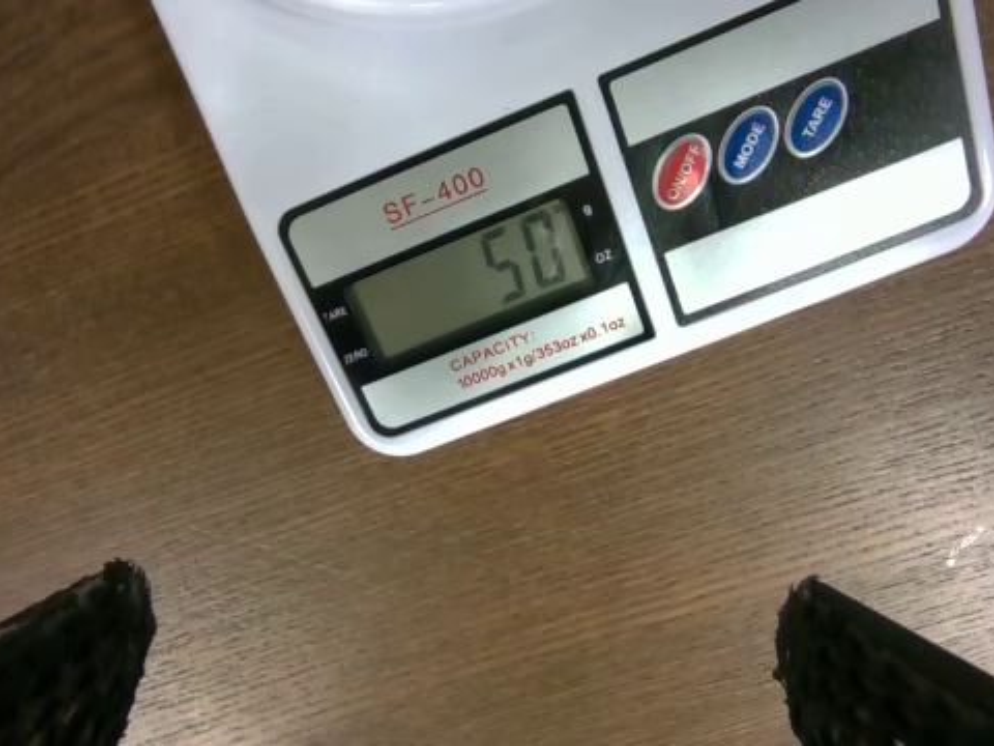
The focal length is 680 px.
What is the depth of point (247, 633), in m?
0.188
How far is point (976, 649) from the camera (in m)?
0.178
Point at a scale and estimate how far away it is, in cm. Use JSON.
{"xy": [458, 104], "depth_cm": 13.9}
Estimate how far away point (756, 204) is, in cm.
14.4
